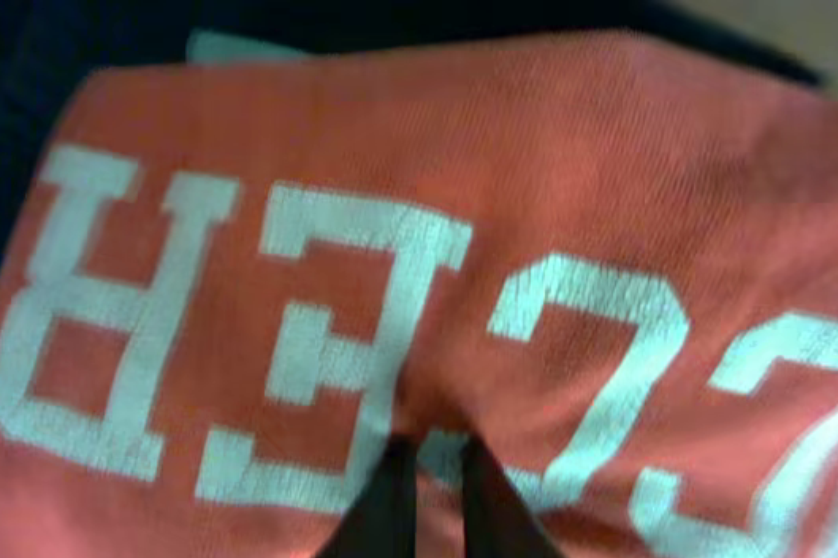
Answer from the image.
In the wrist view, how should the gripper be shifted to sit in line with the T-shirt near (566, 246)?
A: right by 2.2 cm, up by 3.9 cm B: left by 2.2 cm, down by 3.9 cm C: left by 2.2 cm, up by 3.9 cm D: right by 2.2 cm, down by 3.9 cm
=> A
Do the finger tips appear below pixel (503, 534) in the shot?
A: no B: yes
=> A
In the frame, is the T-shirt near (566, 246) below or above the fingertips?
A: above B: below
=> A
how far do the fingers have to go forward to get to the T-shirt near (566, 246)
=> 1.3 cm
